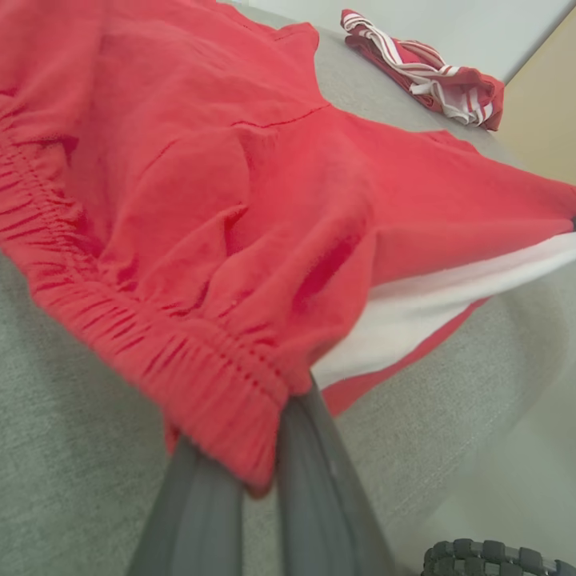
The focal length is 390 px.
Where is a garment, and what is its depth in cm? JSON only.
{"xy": [456, 90], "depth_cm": 40.8}
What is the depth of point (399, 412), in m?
0.191
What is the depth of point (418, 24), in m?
0.824
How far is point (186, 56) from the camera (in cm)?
18.1
